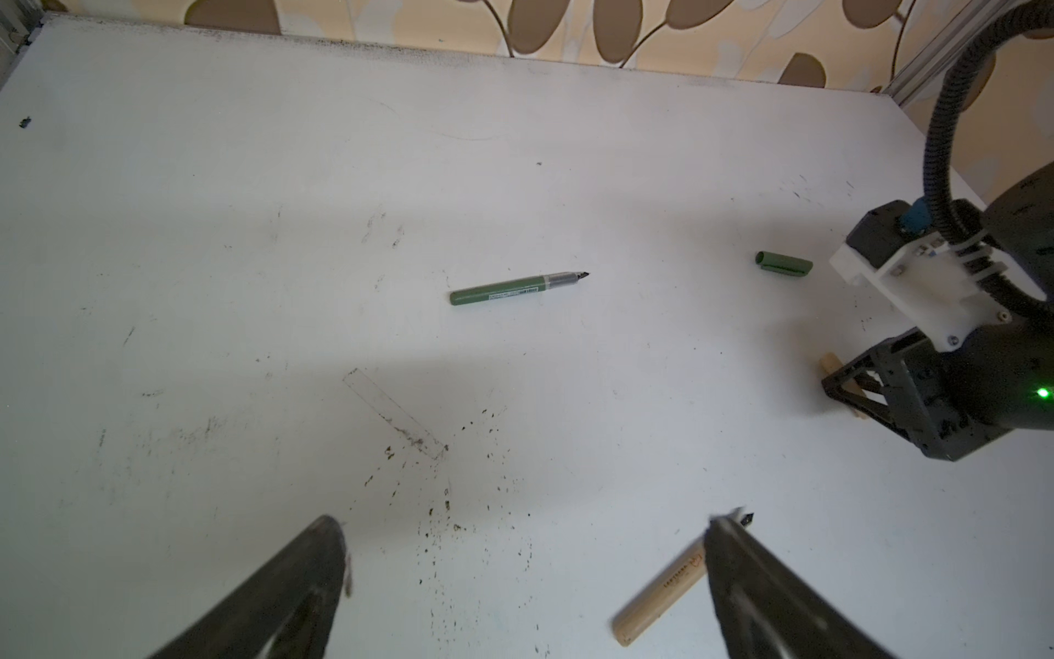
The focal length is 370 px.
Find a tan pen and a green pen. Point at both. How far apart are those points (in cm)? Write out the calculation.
Tan pen: pixel (686, 570), depth ≈ 23.3 cm
Green pen: pixel (543, 282), depth ≈ 31.1 cm
Gap in the image plane ≈ 20.0 cm
Depth gap = 31.1 - 23.3 = 7.8 cm
Total distance = sqrt(gap in the image plane^2 + depth gap^2) = sqrt(20.0^2 + 7.8^2) = 21.5 cm
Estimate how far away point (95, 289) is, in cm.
25.3
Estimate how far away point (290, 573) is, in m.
0.074
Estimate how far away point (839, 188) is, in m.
0.465
